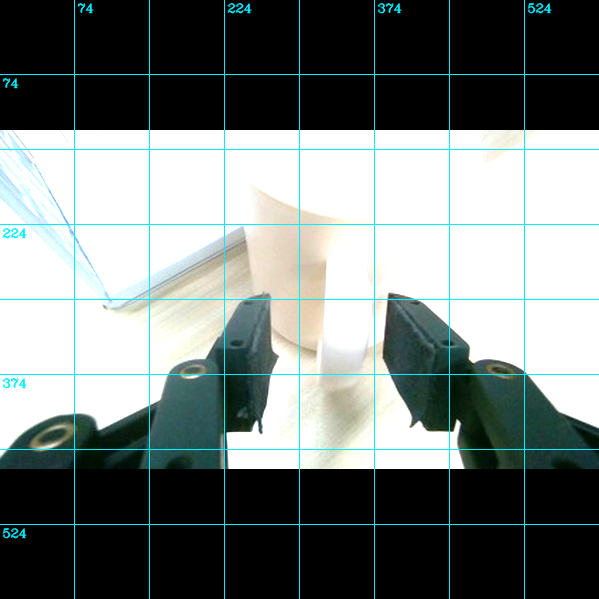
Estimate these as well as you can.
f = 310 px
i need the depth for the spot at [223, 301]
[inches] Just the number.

7

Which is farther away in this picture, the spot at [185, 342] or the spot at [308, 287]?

spot at [185, 342]

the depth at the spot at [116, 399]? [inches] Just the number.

6

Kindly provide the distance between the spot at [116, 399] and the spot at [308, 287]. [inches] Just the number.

4

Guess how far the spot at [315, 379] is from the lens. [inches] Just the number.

6

